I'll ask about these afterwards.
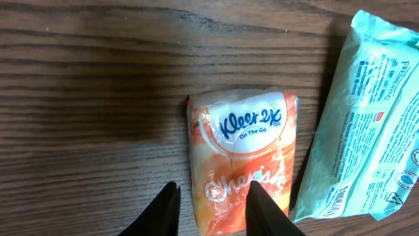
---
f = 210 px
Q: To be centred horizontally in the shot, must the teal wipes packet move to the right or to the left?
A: left
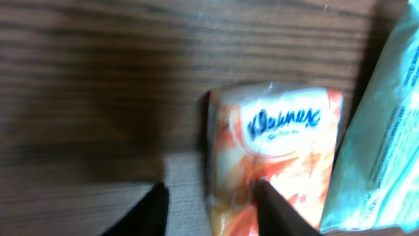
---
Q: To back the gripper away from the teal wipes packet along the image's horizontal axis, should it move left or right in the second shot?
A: left
